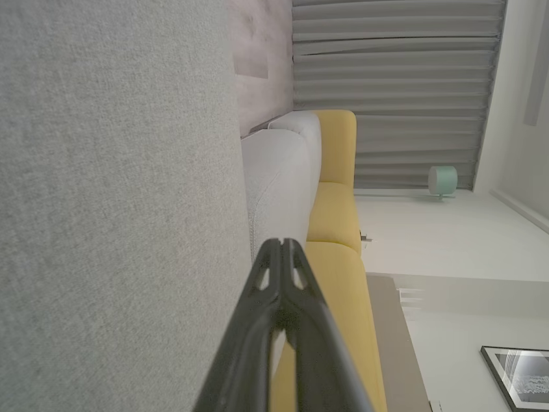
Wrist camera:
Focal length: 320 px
<question>What depth would a depth sensor at the camera report for pixel (x=312, y=217)? Reply in plain English.</question>
<answer>I'd estimate 2.07 metres.</answer>
<question>So how far away from us is pixel (x=149, y=135) in this picture? Reply in plain English.</question>
<answer>It's 0.20 metres away.</answer>
<question>What's the depth of pixel (x=538, y=255) in this frame? Reply in plain English.</question>
<answer>About 2.13 metres from the camera.</answer>
<question>Depth estimate for pixel (x=544, y=277), please. Reply in plain English.</question>
<answer>1.86 metres or so.</answer>
<question>Pixel (x=302, y=64) vs pixel (x=186, y=285): is the first one nearer the camera?</question>
<answer>nope</answer>
<question>How far from pixel (x=149, y=135) is pixel (x=302, y=64)? Reply in plain English.</question>
<answer>About 3.62 metres apart.</answer>
<question>How far does pixel (x=331, y=129) lie from the point of view of this shot? Reply in plain English.</question>
<answer>2.77 metres or so.</answer>
